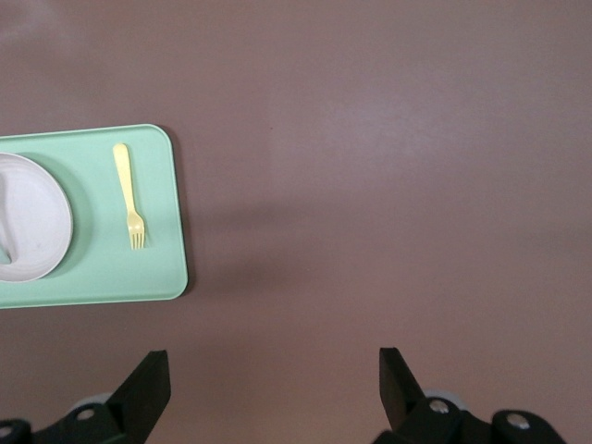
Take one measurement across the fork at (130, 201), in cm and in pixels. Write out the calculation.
Real size ≈ 15.9 cm
Edges: (119, 142), (140, 248)
Size in the image = √((140 - 119)² + (248 - 142)²) = 108 px
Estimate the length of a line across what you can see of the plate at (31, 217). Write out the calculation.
Real size ≈ 17.9 cm
Edges: (36, 163), (36, 278)
Size in the image = 278 - 163 = 115 px
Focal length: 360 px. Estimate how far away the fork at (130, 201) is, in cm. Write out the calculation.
Depth = focal length × real size / size in the image = 360 × 15.9 / 108 = 53.0 cm
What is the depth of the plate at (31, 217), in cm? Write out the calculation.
Depth = focal length × real size / size in the image = 360 × 17.9 / 115 = 56.0 cm
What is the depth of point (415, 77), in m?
0.49
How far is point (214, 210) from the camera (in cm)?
53.5
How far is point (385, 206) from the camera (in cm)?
52.1
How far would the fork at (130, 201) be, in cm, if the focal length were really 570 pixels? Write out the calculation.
Depth = focal length × real size / size in the image = 570 × 15.9 / 108 = 83.9 cm
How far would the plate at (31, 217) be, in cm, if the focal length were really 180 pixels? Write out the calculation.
Depth = focal length × real size / size in the image = 180 × 17.9 / 115 = 28.0 cm
